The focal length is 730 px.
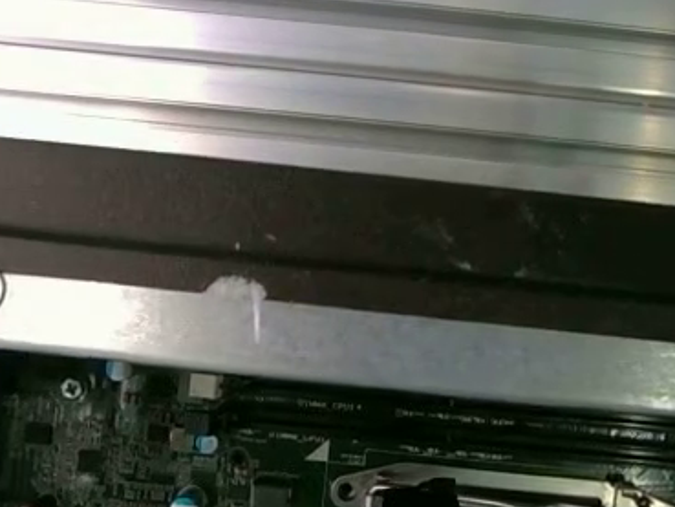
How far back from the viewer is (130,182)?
0.208 ft

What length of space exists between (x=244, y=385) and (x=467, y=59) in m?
0.13

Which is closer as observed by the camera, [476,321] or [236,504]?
[476,321]

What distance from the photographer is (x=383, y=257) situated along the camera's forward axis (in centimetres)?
6.2

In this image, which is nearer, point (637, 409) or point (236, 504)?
point (637, 409)

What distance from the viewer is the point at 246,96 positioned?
0.24m

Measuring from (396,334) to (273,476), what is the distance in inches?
6.34

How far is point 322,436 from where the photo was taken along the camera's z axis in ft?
0.69

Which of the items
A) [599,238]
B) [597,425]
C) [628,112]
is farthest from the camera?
[628,112]

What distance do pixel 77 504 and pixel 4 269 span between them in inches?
6.72

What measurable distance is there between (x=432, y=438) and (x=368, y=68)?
0.12 metres

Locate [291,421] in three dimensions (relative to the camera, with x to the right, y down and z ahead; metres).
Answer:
(-0.013, 0.048, 0.212)

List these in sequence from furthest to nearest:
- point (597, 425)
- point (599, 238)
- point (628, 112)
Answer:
point (628, 112), point (597, 425), point (599, 238)

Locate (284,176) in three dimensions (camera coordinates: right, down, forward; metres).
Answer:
(-0.004, -0.007, 0.062)

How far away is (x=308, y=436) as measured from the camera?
212mm

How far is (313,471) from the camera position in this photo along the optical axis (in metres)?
0.21

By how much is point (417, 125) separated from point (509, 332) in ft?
0.61

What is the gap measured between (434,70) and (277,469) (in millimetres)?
137

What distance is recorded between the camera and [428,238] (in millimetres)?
62

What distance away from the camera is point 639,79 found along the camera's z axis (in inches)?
9.40

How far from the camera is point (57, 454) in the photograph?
8.46 inches

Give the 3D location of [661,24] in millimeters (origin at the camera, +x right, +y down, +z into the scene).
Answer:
(110, -77, 237)
